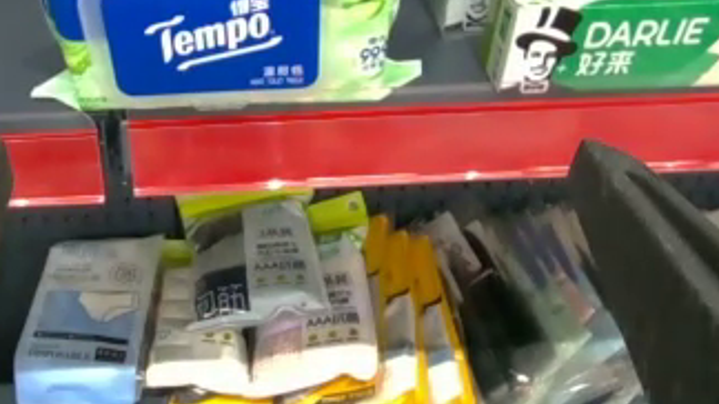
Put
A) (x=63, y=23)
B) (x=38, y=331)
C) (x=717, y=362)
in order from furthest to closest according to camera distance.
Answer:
(x=38, y=331) → (x=63, y=23) → (x=717, y=362)

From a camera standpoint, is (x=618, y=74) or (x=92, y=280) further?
(x=92, y=280)

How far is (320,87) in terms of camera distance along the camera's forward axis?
352mm

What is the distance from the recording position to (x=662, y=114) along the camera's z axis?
1.326 ft

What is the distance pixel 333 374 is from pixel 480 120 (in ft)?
1.15

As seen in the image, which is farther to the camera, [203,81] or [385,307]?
[385,307]

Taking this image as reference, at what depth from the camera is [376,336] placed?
67.9cm

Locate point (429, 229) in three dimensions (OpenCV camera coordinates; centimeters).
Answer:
(6.6, 2.9, 79.1)

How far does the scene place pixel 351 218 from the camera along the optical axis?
2.523ft

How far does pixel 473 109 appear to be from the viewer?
1.257 feet

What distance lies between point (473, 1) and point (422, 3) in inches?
1.57

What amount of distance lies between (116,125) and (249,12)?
0.10 meters

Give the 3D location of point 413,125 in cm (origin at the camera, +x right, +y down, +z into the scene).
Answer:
(2.4, -3.8, 37.7)

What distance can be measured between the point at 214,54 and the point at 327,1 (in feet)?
0.18

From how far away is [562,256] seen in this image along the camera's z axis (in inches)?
30.81

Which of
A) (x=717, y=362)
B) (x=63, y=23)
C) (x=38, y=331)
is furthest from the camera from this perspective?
(x=38, y=331)

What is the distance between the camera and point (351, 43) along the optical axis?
34.1 cm

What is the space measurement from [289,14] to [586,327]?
50.1 centimetres

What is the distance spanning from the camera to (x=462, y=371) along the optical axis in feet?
2.23

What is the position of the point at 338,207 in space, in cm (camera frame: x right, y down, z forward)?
(-2.7, 0.6, 77.1)

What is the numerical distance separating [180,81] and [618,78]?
8.50 inches

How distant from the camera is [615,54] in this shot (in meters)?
0.38
